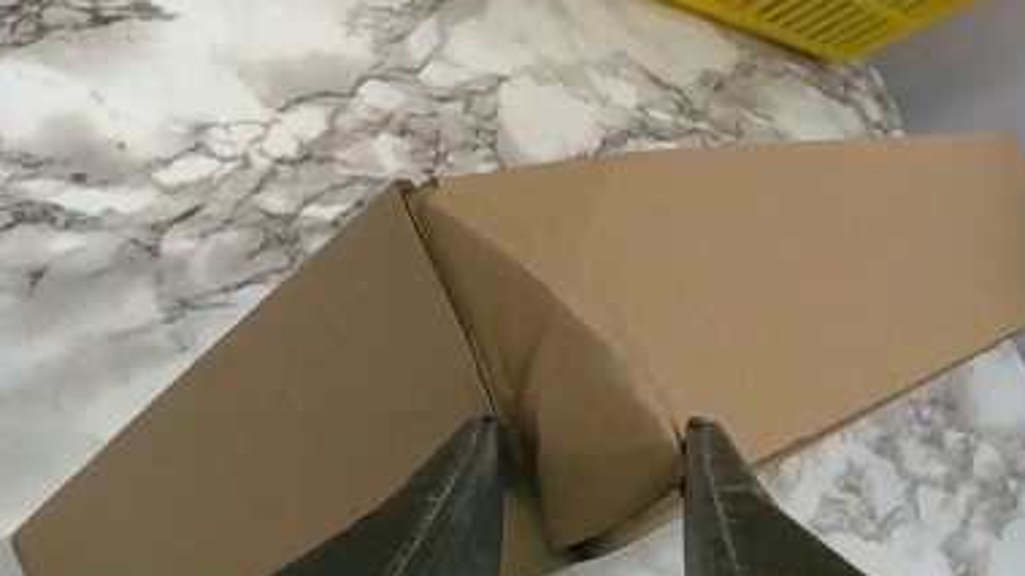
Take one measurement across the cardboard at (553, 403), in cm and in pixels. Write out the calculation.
Actual size ~ 5.7 cm
Opposite edges: (465, 180), (610, 544)
Size in pixels = sqrt((610 - 465)**2 + (544 - 180)**2) = 392 px
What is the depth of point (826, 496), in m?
0.516
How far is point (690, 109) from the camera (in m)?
0.575
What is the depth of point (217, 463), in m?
0.192
